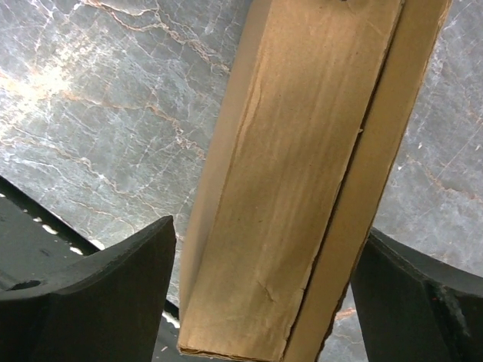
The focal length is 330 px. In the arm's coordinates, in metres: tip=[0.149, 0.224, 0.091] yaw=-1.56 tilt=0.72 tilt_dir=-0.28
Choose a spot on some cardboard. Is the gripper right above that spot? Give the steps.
Cardboard: at (303, 54)
Where the gripper would land: (229, 185)
Error right in the image: about 0.011 m
Error up in the image: about 0.069 m
Image right, in the arm's axes = (cos(yaw), sin(yaw)) = (cos(-1.56), sin(-1.56)) = (0.011, -1.000)
Image up, in the arm's axes = (-sin(yaw), cos(yaw)) = (1.000, 0.011)
Move = error right * image right + error up * image up = 0.011 * (0.011, -1.000) + 0.069 * (1.000, 0.011) = (0.069, -0.010) m
Target = tip + move = (0.149, 0.224) + (0.069, -0.010) = (0.218, 0.214) m
Length of the move = sqrt(0.069^2 + (-0.010)^2) = 0.070 m
Lined up (within 0.02 m)? 0.070 >= 0.02, so no
